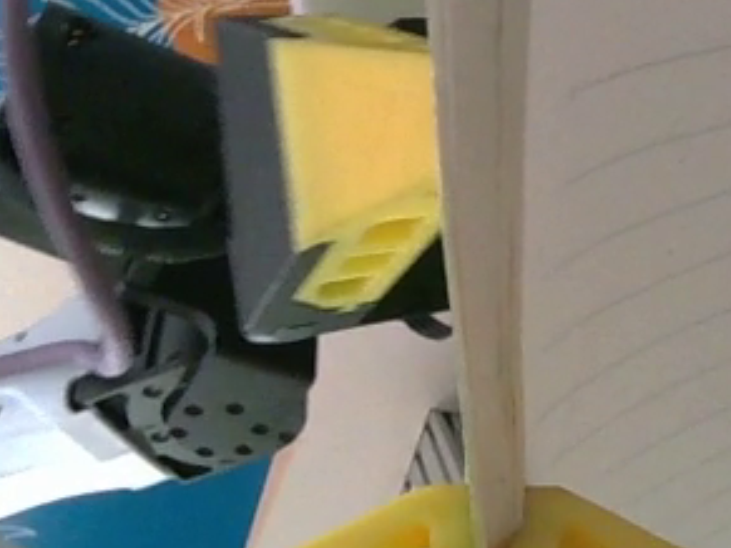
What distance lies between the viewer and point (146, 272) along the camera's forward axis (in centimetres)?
31.7

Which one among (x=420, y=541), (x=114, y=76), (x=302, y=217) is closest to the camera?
(x=420, y=541)

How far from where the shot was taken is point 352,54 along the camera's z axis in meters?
0.153

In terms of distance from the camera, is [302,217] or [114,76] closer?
[302,217]

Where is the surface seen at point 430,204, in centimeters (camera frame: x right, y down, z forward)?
(1.1, -1.1, 15.6)

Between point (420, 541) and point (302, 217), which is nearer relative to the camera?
point (420, 541)

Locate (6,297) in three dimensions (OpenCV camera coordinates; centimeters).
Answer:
(-27.2, 1.6, 79.6)

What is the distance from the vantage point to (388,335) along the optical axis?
869 mm

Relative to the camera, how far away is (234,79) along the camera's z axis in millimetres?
174

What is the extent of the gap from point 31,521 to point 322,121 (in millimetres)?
783

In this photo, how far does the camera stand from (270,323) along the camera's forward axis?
0.185 metres

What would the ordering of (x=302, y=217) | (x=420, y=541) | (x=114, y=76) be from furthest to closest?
(x=114, y=76), (x=302, y=217), (x=420, y=541)

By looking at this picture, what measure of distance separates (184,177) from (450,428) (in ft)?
2.069

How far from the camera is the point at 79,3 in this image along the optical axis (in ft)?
2.398

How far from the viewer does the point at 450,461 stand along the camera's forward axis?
0.834 m

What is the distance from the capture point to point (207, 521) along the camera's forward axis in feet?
2.946

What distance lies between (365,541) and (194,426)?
27.0 cm

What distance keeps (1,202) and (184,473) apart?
0.124 meters

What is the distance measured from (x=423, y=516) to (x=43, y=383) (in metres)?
0.295

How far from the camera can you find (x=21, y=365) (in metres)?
0.367

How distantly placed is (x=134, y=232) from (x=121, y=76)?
4.6cm

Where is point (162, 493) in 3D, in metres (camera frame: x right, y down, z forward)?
(-0.168, 0.183, 0.877)
